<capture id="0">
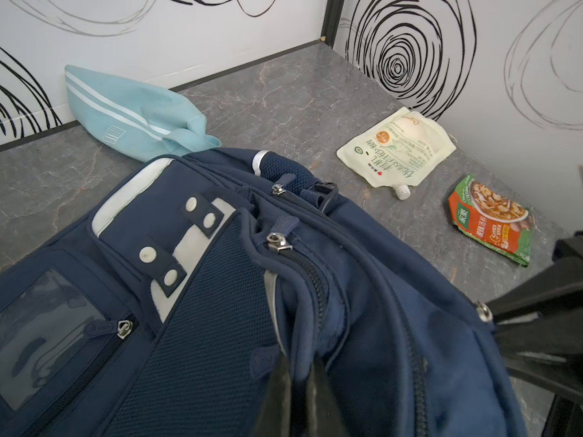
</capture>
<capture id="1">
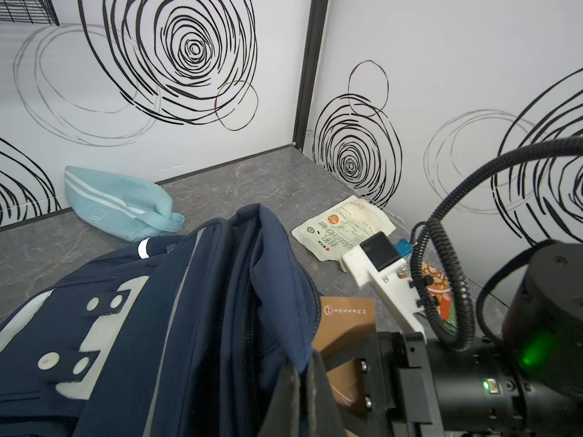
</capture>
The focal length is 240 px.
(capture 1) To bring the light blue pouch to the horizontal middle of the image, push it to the right.
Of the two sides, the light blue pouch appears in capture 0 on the left.
